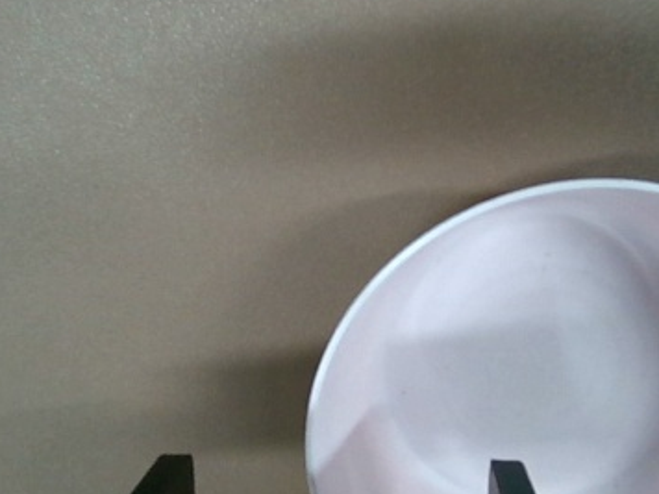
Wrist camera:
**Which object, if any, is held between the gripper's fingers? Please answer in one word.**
Nothing

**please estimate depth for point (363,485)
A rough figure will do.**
172 mm

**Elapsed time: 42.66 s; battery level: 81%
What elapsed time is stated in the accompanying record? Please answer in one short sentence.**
The stated elapsed time is 42.66 s.

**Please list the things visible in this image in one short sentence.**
A pale, round bowl, a plain brownish surface and two dark gripper tips are visible.

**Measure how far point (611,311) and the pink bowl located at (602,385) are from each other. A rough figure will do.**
21 mm

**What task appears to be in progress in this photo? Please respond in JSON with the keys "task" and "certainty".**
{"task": "unclear; possibly positioning the open gripper near a bowl", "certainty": "low"}

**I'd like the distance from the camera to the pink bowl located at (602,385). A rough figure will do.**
187 mm

